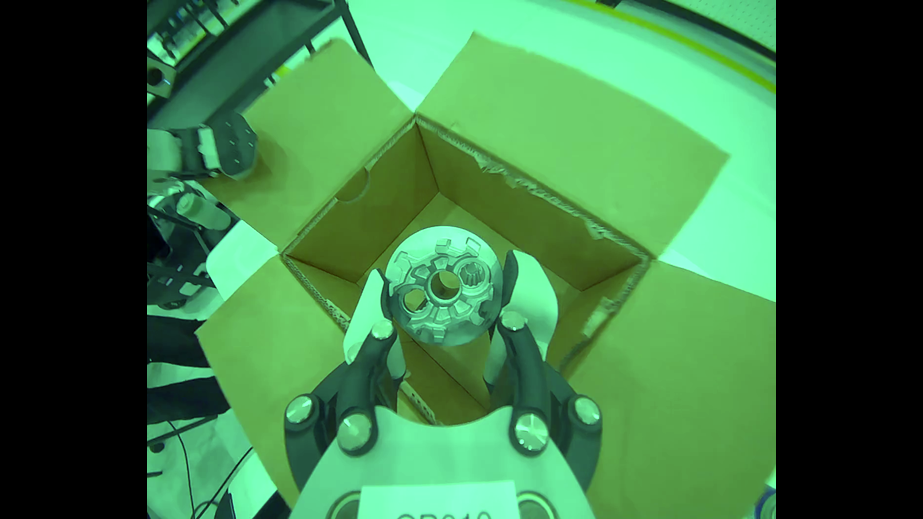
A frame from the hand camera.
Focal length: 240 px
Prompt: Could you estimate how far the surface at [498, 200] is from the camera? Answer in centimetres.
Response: 29.7

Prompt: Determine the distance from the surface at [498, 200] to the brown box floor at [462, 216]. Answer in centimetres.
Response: 11.8

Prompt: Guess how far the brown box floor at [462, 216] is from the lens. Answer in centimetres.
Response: 40.7

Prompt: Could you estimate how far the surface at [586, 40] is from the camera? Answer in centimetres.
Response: 138.3

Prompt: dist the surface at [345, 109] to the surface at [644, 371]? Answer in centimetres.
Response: 38.1

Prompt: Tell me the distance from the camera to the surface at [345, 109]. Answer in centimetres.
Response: 26.0

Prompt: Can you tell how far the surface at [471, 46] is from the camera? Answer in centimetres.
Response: 28.0

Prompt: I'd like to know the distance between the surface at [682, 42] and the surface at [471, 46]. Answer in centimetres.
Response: 206.8

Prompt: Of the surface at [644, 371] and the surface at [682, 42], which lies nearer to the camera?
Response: surface at [644, 371]

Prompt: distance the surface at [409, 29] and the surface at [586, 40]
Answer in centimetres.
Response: 119.6

